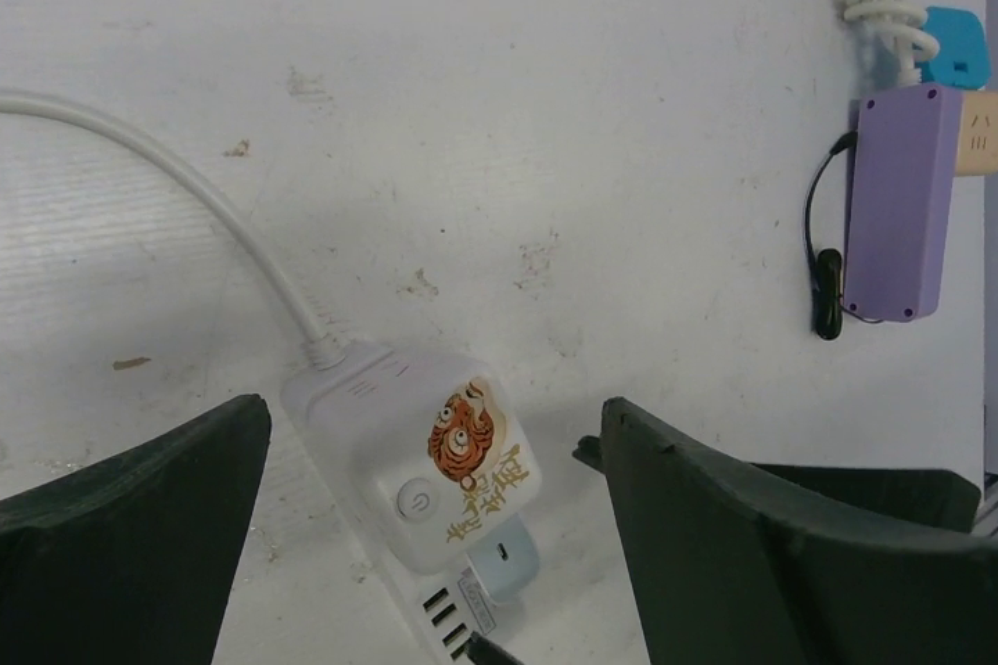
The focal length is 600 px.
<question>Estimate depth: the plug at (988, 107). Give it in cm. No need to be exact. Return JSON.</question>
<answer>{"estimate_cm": 41}</answer>
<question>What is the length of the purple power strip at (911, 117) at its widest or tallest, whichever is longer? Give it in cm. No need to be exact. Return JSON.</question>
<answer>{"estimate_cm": 16}</answer>
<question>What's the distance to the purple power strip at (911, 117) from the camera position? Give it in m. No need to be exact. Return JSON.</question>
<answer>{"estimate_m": 0.40}</answer>
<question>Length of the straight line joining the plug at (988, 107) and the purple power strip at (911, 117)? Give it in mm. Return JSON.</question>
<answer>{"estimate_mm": 59}</answer>
